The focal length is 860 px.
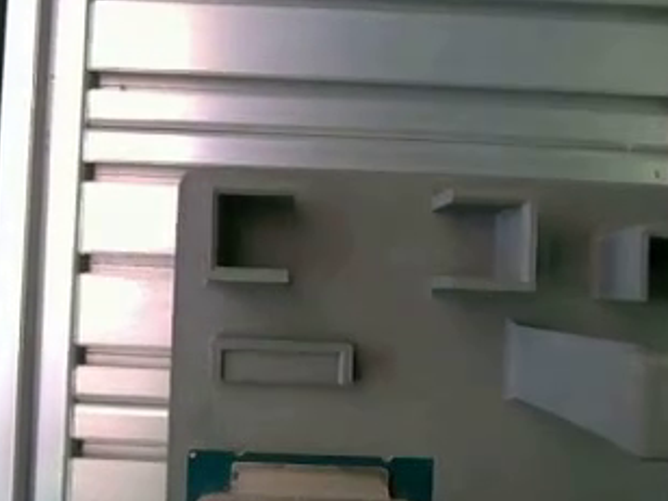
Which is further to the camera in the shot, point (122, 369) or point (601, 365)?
point (122, 369)

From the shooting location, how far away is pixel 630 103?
1.278 ft

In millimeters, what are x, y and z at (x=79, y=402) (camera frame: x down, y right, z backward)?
(66, -111, -366)

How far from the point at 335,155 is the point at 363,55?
45 mm

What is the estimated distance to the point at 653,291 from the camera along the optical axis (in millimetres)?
371

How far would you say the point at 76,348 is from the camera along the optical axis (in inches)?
14.46

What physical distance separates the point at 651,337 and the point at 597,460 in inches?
2.26

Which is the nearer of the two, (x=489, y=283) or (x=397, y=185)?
(x=489, y=283)

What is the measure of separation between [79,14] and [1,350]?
0.150 m

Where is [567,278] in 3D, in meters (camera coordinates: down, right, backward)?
(0.012, 0.098, -0.376)

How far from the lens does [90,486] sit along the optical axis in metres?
0.362

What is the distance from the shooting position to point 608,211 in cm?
37.9

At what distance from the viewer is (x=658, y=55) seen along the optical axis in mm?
389

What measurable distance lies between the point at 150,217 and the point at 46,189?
48mm

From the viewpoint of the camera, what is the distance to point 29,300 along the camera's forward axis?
36.4 cm

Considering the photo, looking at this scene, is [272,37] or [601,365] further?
[272,37]

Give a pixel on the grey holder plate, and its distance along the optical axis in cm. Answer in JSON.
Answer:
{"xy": [389, 324], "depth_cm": 36.8}

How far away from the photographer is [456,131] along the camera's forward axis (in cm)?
38.1
